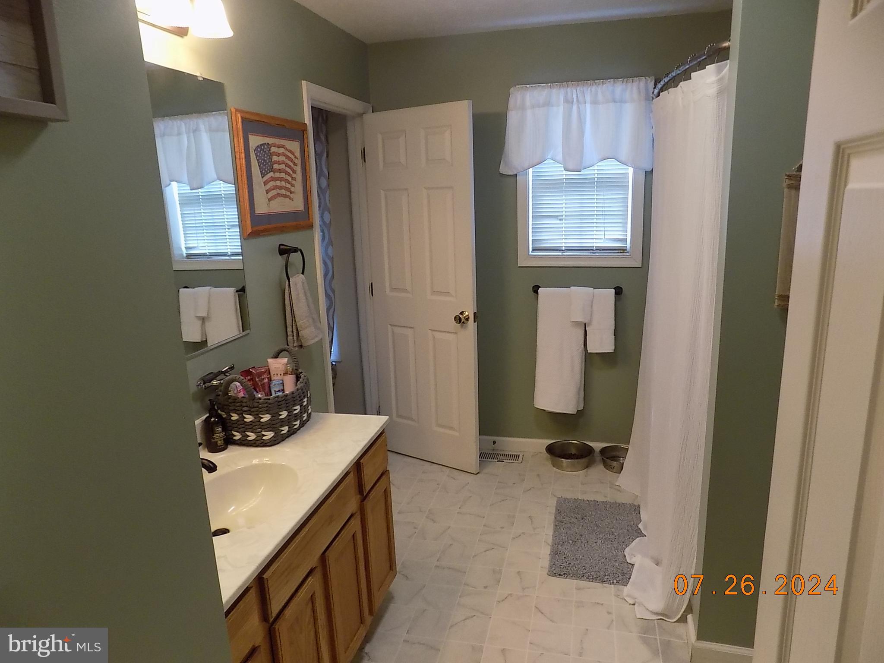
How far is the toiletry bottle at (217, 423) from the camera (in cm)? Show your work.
Edges: (210, 400), (219, 452)
Actual span ≈ 17.2 cm
Span in the image = √((219 − 210)² + (452 − 400)²) = 53 px
Focal length ≈ 590 px
Depth = focal length × actual span ÷ span in the image = 590 × 17.2 ÷ 53 = 191.5 cm
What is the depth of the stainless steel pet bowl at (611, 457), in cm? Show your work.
Edges: (598, 451), (627, 451)
Actual span ≈ 17.1 cm
Span in the image = 627 − 598 = 29 px
Depth = focal length × actual span ÷ span in the image = 590 × 17.1 ÷ 29 = 347.9 cm
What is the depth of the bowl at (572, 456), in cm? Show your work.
Edges: (545, 451), (594, 451)
Actual span ≈ 29.1 cm
Span in the image = 594 − 545 = 49 px
Depth = focal length × actual span ÷ span in the image = 590 × 29.1 ÷ 49 = 350.4 cm
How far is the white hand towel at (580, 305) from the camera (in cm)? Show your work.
Edges: (582, 287), (582, 323)
Actual span ≈ 20.1 cm
Span in the image = 323 − 287 = 36 px
Depth = focal length × actual span ÷ span in the image = 590 × 20.1 ÷ 36 = 329.4 cm
